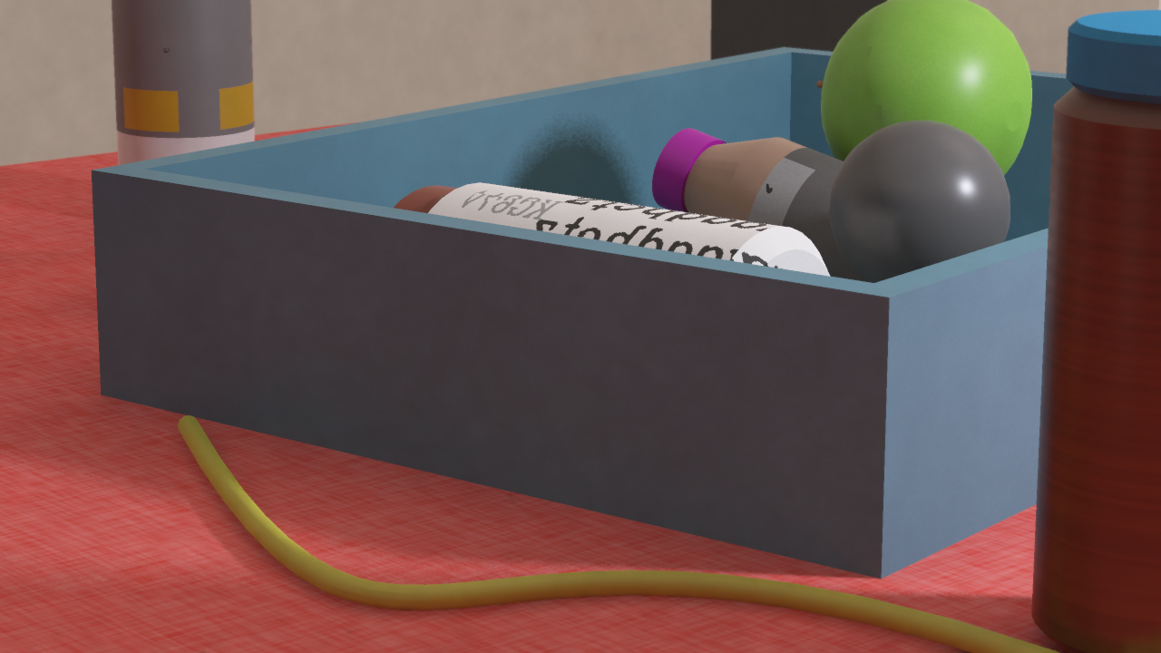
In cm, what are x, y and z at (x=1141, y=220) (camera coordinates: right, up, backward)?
(12.5, 2.3, -57.9)

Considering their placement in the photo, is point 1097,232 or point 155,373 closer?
point 1097,232

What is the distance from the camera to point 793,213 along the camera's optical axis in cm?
87.5

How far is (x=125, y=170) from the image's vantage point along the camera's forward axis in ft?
2.76

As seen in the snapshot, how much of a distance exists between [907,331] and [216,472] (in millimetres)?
209

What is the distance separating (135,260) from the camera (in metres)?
0.83

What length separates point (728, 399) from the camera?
0.70 meters

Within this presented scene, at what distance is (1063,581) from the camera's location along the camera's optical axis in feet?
2.00

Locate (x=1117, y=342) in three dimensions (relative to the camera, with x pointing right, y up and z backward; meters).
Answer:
(0.121, -0.004, -0.588)

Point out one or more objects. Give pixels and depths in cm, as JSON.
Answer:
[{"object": "ball", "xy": [916, 199], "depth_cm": 79.6}]

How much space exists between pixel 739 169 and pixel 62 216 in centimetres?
39.2

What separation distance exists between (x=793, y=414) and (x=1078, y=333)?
108 millimetres

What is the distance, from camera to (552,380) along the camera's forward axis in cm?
73.5

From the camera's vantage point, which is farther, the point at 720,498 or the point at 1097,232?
the point at 720,498

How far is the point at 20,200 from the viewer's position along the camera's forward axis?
119.5 centimetres

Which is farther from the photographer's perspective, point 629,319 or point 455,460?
point 455,460

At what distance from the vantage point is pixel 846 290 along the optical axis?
66.8cm

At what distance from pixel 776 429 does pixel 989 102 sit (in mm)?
235
